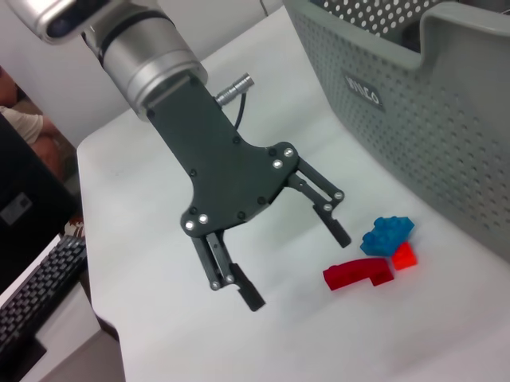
**Question:** Let's figure out how wide the blue block seen at (390, 234) is.
a) 6.4 cm b) 2.4 cm c) 3.9 cm
**Answer:** b) 2.4 cm

**Question:** Tell me the distance between the camera and the blue block seen at (390, 234).
a) 73.5 cm b) 35.3 cm
**Answer:** b) 35.3 cm

**Question:** Along whichever side is longest, how long is the blue block seen at (390, 234)?
a) 3.5 cm b) 6.6 cm
**Answer:** a) 3.5 cm

